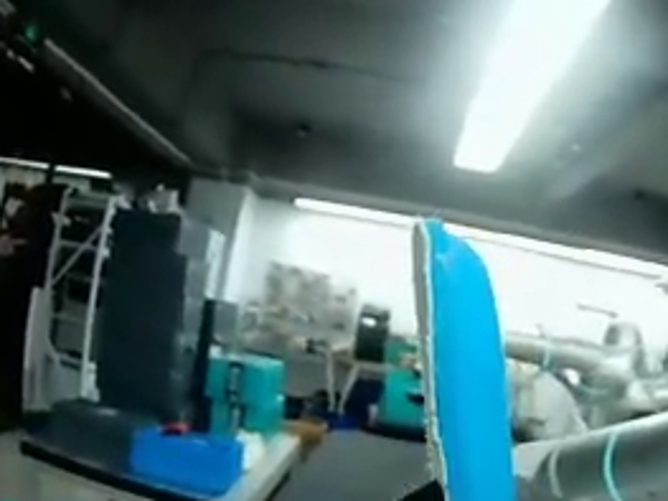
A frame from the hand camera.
I want to know how far the point at column 598, row 47 is from the camera. Answer in metres. approx. 2.52 m
For this image, determine the depth of the point at column 62, row 62. Answer in metres. approx. 3.20 m
what depth is the point at column 326, row 69 at
Answer in metres. approx. 3.69 m
6 m: is the point at column 595, row 143 farther than that from the camera? Reply YES or NO. NO
What is the distance between the camera and the point at column 143, row 123? Answer in metres. approx. 4.29 m
